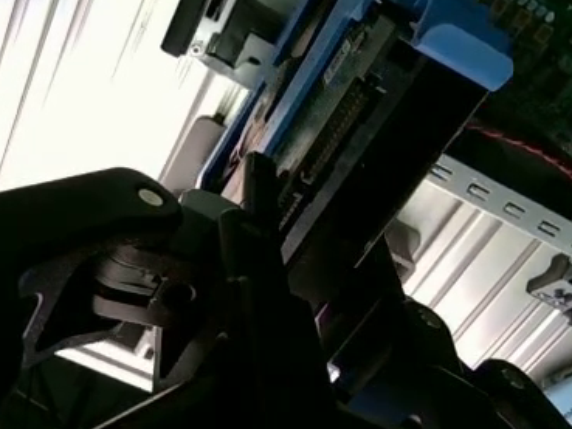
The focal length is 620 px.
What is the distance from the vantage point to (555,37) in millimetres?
423

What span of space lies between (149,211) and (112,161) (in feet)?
1.302

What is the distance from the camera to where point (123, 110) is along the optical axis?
465 millimetres

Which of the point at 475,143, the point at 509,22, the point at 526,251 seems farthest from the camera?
the point at 526,251

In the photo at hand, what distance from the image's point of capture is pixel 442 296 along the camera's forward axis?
1.774 feet

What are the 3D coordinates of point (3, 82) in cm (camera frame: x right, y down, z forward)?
(-21.0, -9.8, 45.6)

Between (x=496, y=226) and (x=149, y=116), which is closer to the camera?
(x=149, y=116)

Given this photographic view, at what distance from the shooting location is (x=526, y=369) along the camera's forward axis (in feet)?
1.890

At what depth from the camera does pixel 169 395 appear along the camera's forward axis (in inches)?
3.16

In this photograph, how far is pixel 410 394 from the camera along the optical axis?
106 millimetres

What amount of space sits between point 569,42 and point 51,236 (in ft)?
1.379

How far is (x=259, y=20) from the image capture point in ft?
0.914

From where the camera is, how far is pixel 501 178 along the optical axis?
31.0cm

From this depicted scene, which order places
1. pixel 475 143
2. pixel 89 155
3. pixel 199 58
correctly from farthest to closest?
pixel 89 155 > pixel 475 143 > pixel 199 58

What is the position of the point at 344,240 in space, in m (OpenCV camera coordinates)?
(0.013, 0.006, 0.137)

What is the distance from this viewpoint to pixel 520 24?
0.418 m

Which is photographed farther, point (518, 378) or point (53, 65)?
point (53, 65)

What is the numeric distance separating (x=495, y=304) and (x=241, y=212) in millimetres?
473

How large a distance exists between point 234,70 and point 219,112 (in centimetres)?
19.1

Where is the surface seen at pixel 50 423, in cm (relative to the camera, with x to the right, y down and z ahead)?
(-65.2, 57.9, 163.0)

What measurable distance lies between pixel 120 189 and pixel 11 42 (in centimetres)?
39.5

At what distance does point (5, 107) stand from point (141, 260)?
416mm

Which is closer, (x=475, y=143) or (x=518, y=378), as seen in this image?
(x=518, y=378)
